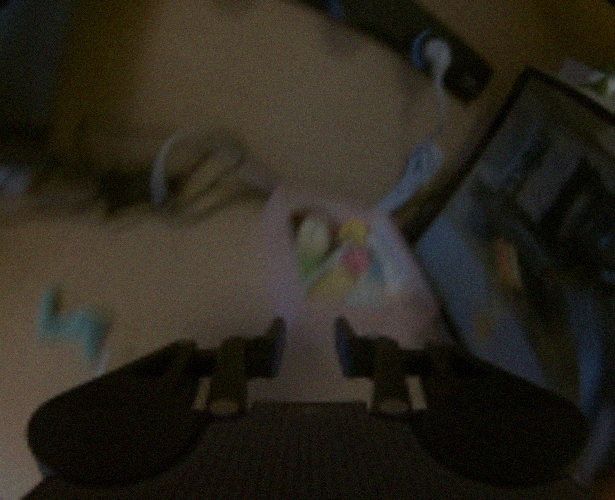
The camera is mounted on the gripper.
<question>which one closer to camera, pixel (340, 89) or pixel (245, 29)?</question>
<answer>Pixel (245, 29)</answer>
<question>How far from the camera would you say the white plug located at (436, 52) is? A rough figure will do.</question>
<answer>263 millimeters</answer>
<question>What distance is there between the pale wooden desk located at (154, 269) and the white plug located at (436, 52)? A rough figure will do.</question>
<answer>418 millimeters</answer>
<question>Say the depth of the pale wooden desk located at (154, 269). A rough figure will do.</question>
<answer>275 millimeters</answer>
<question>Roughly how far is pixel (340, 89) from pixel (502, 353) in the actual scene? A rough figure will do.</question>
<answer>417 millimeters</answer>
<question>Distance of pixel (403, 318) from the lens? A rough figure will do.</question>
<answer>314 millimeters</answer>
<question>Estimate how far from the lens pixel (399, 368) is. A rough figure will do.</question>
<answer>77 millimeters</answer>
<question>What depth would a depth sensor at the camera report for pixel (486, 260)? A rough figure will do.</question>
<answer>356 millimeters</answer>
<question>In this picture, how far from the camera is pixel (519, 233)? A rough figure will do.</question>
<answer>327 millimeters</answer>
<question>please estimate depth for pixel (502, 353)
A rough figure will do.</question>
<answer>302 millimeters</answer>
